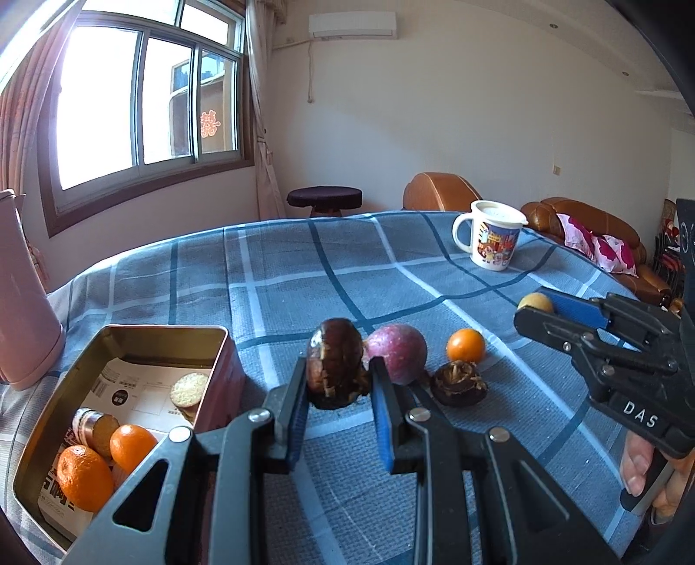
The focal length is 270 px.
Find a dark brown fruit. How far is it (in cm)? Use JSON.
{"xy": [336, 375], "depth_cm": 9.6}
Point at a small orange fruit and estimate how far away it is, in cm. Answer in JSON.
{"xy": [134, 440], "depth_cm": 11.0}
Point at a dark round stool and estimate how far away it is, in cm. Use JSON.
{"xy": [326, 201], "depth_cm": 191.8}
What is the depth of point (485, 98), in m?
1.653
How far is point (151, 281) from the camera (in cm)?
28.8
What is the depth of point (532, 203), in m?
1.945
